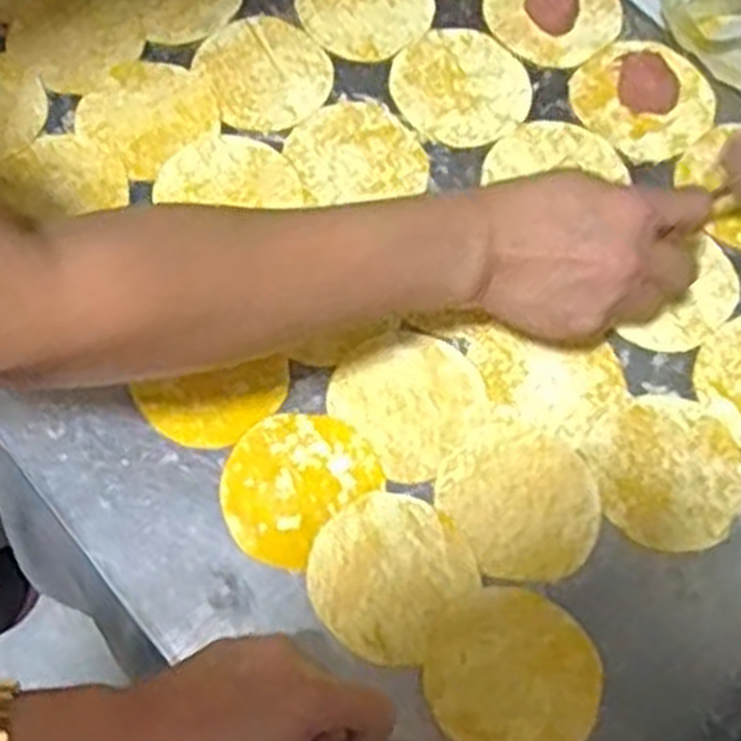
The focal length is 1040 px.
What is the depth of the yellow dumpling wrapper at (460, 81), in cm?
64.4
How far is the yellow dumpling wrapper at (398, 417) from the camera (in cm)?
55.8
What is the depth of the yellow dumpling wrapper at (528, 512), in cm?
53.6
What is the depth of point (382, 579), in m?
0.519
